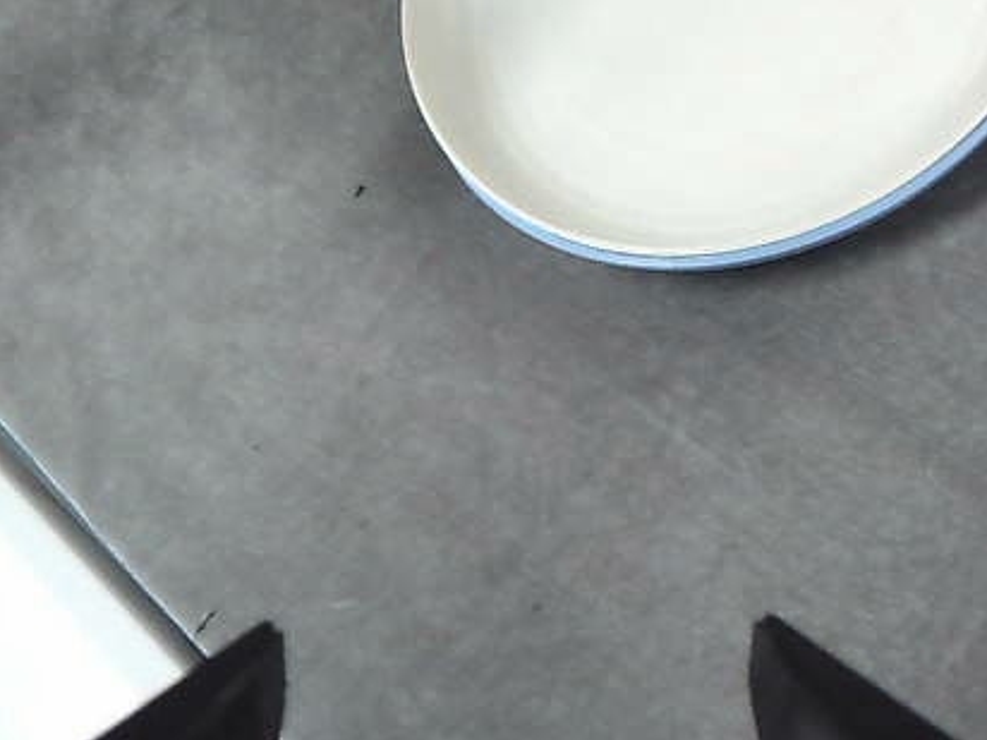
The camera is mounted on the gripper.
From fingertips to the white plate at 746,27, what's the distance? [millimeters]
274

